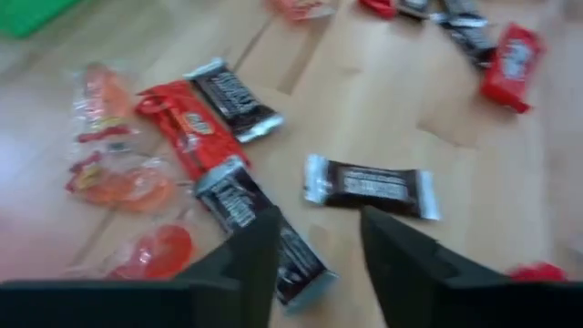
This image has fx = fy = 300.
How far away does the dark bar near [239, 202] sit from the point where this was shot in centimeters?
About 15.1 centimeters
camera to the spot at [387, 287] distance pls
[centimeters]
About 8.2 centimeters
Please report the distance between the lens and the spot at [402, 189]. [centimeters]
About 17.3 centimeters
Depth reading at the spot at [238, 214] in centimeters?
About 14.9 centimeters
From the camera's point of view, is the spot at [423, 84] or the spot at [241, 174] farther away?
The spot at [423, 84]
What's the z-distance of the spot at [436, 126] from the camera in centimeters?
About 20.6 centimeters
